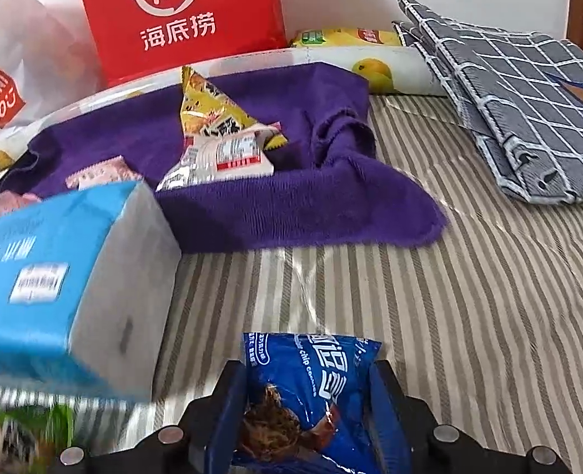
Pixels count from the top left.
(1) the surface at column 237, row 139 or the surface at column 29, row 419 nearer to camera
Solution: surface at column 29, row 419
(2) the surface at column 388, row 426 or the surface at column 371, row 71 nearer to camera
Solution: surface at column 388, row 426
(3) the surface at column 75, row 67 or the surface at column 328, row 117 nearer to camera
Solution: surface at column 328, row 117
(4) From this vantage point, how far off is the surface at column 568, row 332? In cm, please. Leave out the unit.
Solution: 11.7
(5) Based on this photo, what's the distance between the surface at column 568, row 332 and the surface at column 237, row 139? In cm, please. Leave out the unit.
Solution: 19.5
